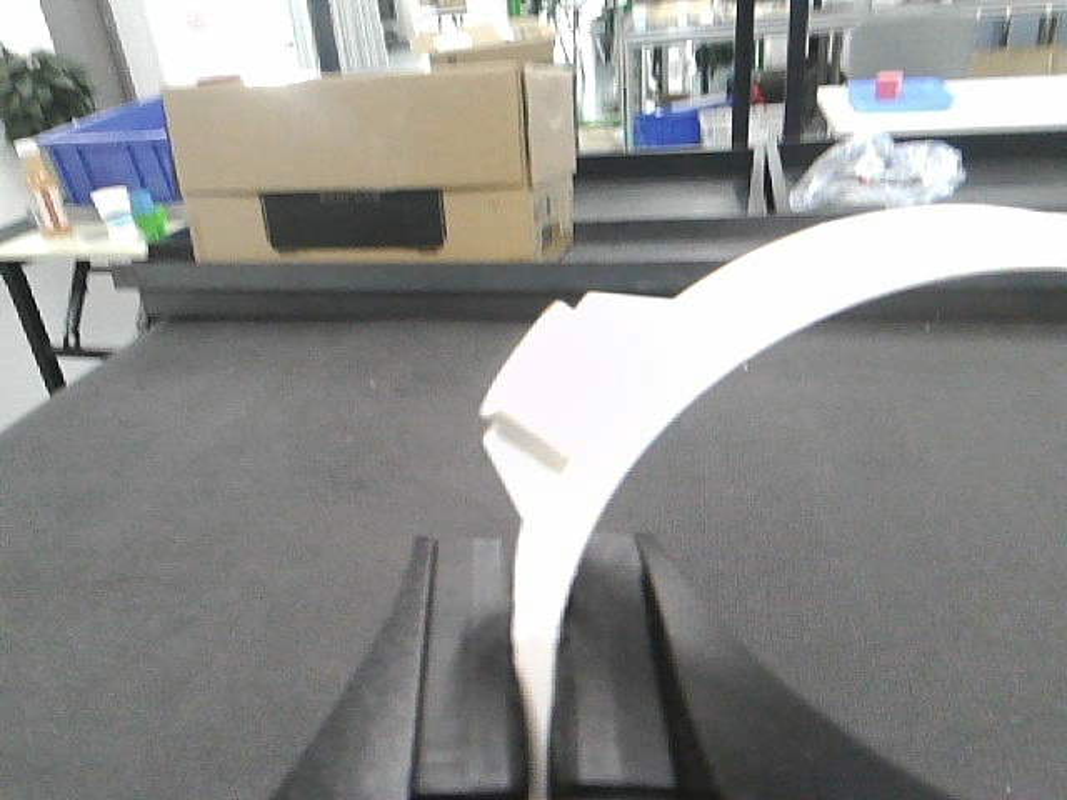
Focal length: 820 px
[request] Does a rightward nudge carry the blue bin seen at x=120, y=145 away from the centre or toward the centre of the image?
[reply] toward the centre
[request] Facing the lens head-on, would the blue bin seen at x=120, y=145 be off to your right or left?
[reply] right
